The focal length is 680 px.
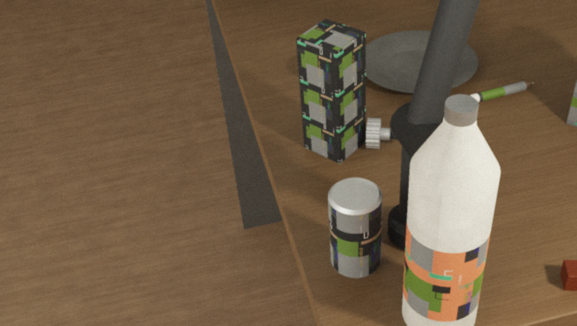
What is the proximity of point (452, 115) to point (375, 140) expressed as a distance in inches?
16.66

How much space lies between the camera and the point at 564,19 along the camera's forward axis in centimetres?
133.3

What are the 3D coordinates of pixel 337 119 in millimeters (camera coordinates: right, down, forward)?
(72, -64, 995)

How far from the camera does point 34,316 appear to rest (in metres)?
1.900

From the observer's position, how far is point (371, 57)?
1253 millimetres

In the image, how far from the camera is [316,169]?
104.4 cm

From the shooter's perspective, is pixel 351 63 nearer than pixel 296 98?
Yes

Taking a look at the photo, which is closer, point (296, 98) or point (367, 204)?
point (367, 204)

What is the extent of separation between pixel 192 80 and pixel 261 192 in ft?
3.020

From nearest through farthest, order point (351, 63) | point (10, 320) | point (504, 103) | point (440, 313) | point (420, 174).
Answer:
point (420, 174), point (440, 313), point (351, 63), point (504, 103), point (10, 320)

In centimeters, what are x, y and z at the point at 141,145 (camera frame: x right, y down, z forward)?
(-53.6, -6.3, 246.5)

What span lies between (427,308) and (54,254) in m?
1.588

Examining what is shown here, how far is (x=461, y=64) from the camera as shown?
121.8 centimetres

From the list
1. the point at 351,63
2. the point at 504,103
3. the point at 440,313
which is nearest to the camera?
the point at 440,313

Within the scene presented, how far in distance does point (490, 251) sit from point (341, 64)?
12.72 inches

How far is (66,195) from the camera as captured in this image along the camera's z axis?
228.4 cm

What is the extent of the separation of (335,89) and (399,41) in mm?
380

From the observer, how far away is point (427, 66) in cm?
74.5

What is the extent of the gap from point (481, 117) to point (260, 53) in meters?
0.446

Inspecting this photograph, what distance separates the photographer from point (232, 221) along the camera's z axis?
213.1cm

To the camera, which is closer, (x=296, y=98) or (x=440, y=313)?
(x=440, y=313)

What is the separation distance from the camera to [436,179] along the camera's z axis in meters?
0.646

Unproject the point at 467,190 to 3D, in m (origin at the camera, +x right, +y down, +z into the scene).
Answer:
(0.169, 0.026, 0.640)
